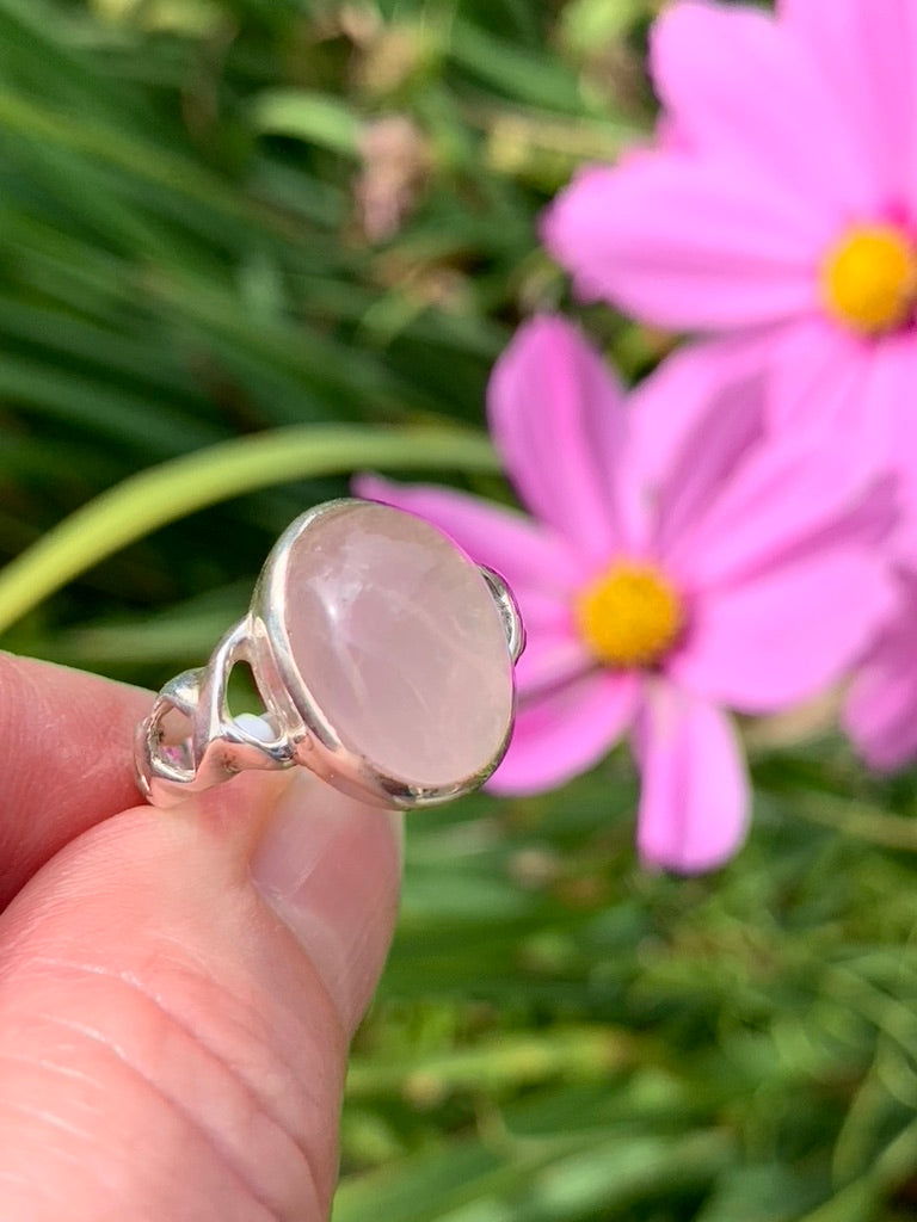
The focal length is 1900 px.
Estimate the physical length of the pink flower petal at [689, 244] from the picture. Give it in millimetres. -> 32 millimeters
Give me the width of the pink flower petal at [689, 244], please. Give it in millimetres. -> 20 millimeters
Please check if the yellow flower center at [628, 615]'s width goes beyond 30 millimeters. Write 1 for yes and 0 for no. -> 0
